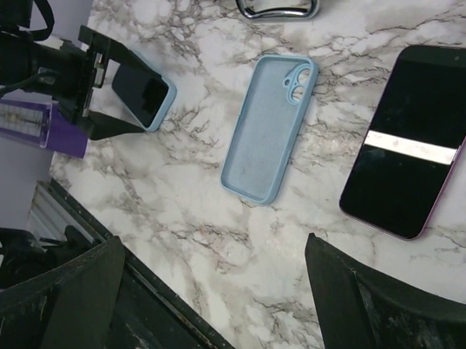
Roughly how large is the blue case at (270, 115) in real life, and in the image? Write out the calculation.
Actual size: about 15.1 cm
Edge pixels: (243, 196), (291, 56)
Apparent size = sqrt((291 - 243)^2 + (196 - 56)^2) = 148 px
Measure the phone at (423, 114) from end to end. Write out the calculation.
Actual size: about 14.4 cm
Edge pixels: (373, 225), (455, 47)
Apparent size = sqrt((455 - 373)^2 + (225 - 47)^2) = 196 px
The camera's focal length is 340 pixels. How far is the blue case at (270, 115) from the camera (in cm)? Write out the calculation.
Depth = focal length * actual size / apparent size = 340 * 15.1 / 148 = 34.7 cm
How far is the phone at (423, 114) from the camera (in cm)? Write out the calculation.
Depth = focal length * actual size / apparent size = 340 * 14.4 / 196 = 25.0 cm
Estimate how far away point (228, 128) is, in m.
0.397
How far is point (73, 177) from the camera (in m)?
0.642
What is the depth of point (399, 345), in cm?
6.8
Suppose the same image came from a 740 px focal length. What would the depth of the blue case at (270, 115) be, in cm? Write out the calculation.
Depth = focal length * actual size / apparent size = 740 * 15.1 / 148 = 75.5 cm
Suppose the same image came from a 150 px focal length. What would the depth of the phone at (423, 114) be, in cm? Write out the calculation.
Depth = focal length * actual size / apparent size = 150 * 14.4 / 196 = 11.0 cm
